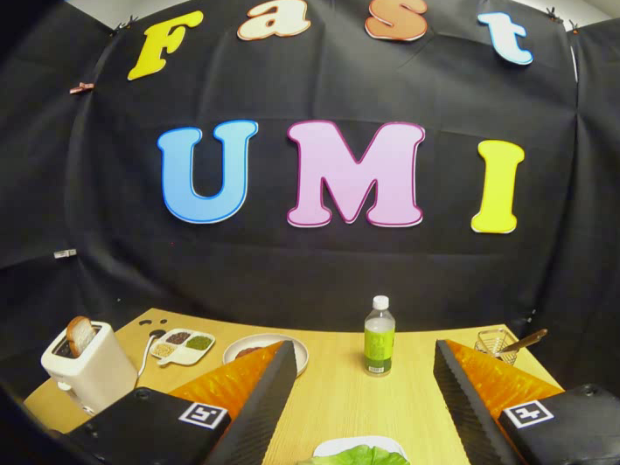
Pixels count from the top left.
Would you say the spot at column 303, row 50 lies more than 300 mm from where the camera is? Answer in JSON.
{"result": true}
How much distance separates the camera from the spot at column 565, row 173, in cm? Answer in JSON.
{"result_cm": 60.6}
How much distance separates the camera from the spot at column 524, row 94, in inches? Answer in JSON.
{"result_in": 22.9}
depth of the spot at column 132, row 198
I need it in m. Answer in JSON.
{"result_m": 0.853}
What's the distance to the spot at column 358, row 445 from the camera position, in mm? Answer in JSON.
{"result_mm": 322}
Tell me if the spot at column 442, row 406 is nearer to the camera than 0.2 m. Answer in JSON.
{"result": false}
